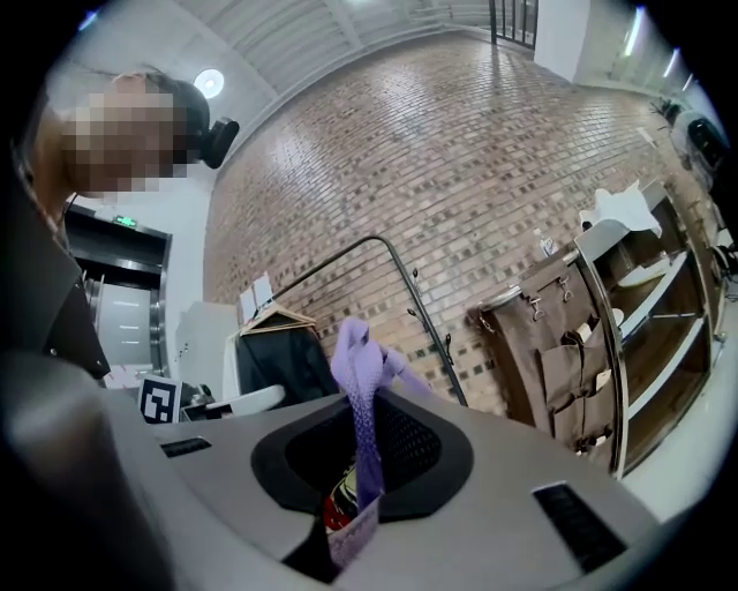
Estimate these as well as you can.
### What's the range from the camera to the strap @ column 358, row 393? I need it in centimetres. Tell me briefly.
Around 9.0 centimetres.

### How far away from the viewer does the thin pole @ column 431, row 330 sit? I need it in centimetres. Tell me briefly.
63.4 centimetres or so.

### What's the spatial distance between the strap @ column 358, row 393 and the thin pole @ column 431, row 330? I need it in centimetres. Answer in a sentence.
I'd say 59.9 centimetres.

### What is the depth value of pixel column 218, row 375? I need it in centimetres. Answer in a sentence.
That's 107.8 centimetres.

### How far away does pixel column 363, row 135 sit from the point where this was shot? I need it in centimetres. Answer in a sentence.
I'd say 120.1 centimetres.

